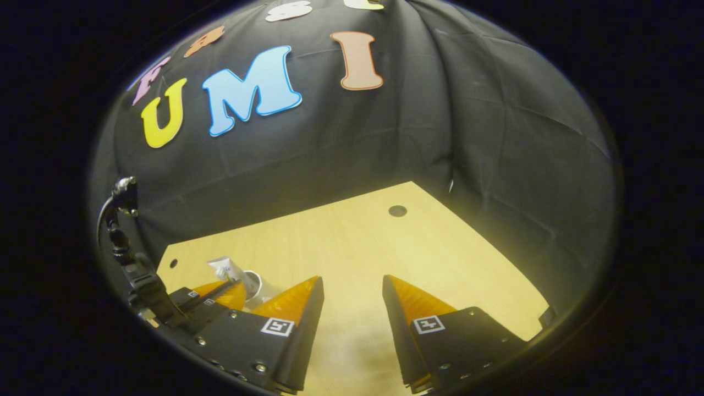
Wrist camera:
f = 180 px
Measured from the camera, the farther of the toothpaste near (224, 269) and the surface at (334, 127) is the surface at (334, 127).
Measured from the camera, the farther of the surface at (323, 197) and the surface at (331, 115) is the surface at (323, 197).
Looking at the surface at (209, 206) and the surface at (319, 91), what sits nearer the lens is the surface at (319, 91).
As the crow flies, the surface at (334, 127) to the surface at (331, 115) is 0.05 m.
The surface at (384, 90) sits 0.51 m from the camera.
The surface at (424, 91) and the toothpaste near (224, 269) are 0.82 m apart.
